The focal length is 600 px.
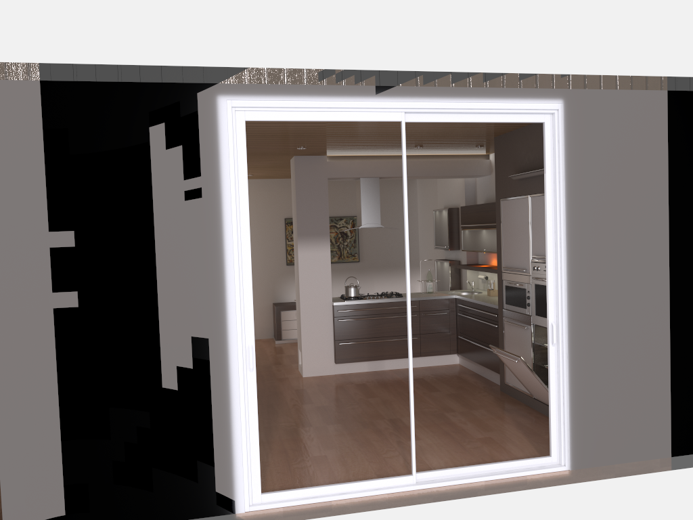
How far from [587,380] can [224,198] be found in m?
2.84

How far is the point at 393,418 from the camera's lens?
18.4 ft

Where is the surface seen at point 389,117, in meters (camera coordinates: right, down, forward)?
(0.28, -0.94, 3.95)

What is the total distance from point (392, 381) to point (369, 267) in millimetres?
3753

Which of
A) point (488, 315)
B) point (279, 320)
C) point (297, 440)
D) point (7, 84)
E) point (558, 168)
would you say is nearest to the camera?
point (7, 84)

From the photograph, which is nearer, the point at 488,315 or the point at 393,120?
the point at 393,120

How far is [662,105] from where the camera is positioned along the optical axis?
171 inches

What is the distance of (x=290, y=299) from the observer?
10254mm

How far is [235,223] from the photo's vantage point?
3745mm

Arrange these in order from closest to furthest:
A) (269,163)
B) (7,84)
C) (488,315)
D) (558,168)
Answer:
(7,84), (558,168), (488,315), (269,163)

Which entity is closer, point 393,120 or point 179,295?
point 179,295

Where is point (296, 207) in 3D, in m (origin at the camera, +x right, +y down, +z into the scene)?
(-0.60, -0.64, 7.28)

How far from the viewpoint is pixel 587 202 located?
4.25 meters

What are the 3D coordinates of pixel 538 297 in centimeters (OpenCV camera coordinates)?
(179, 35, 559)

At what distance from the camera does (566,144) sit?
419 cm

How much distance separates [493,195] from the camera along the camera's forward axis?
305 inches

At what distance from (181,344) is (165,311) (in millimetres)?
226

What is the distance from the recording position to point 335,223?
10.4 m

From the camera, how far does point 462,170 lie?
25.3 ft

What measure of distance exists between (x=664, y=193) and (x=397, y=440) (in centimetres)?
283

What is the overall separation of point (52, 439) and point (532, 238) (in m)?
4.28

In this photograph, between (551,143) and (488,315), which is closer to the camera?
(551,143)

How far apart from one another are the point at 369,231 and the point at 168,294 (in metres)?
7.03
